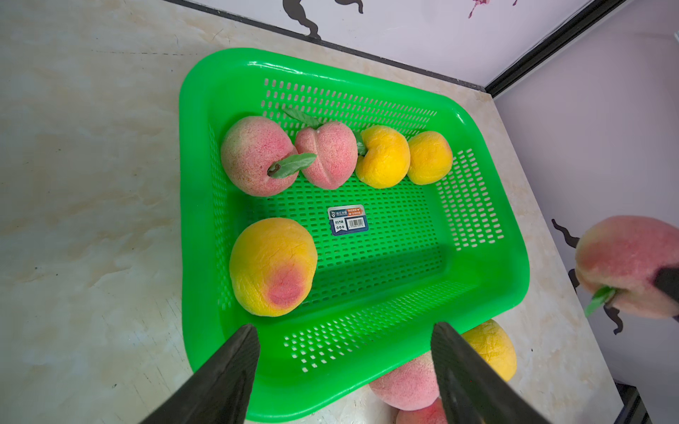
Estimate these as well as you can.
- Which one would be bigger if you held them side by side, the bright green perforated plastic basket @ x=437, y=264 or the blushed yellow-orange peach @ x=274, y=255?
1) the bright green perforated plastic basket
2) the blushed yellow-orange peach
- 1
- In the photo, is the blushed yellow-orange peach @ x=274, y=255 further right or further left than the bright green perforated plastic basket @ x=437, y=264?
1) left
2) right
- 1
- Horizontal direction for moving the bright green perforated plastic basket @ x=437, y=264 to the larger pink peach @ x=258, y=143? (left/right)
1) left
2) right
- 1
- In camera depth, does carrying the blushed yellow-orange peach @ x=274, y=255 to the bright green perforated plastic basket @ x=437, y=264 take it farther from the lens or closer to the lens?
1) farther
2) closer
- 1
